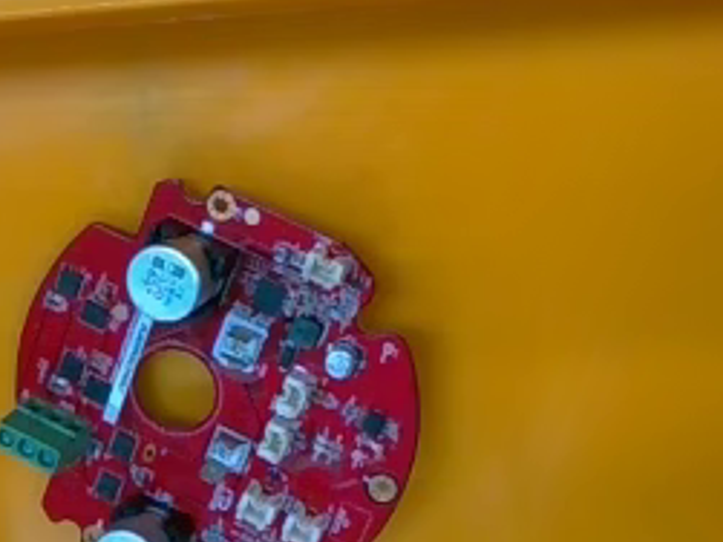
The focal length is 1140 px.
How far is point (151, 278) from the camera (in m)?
0.227
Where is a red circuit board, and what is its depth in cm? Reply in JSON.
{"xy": [349, 462], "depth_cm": 24.3}
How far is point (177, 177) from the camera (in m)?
0.242
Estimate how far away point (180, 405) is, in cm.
25.0
